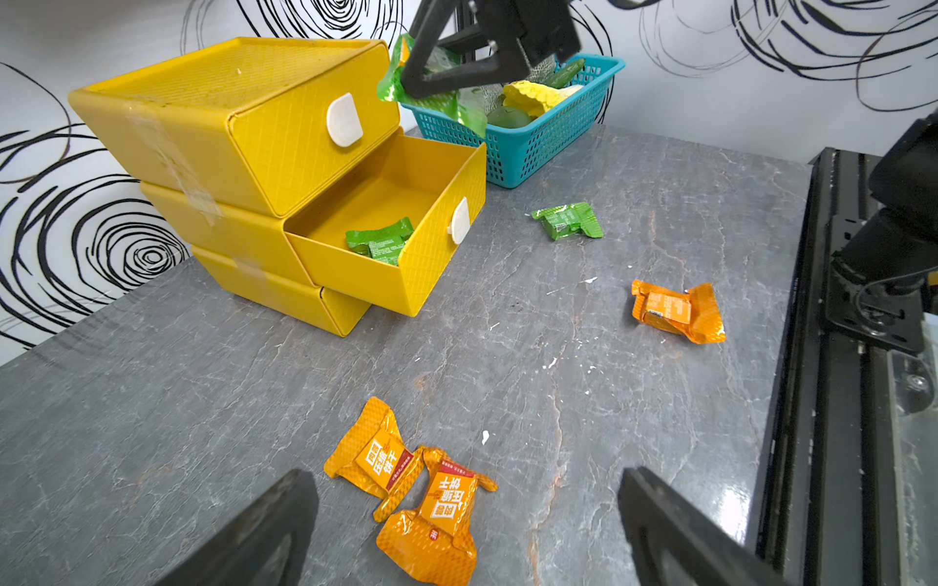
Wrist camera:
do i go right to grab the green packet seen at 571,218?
Yes
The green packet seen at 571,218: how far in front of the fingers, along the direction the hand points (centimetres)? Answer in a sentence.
The fingertips would draw level with the green packet seen at 571,218 after a forward move of 39.0 cm.
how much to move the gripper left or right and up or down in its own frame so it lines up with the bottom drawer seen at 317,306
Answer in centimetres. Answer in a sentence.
Aligning the claw with the bottom drawer seen at 317,306 in the gripper's own frame takes 15.2 cm left and 7.2 cm down.
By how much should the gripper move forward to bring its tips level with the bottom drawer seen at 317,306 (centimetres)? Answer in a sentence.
In the pointing direction, the distance still to close between the jaws and the bottom drawer seen at 317,306 is 23.2 cm.
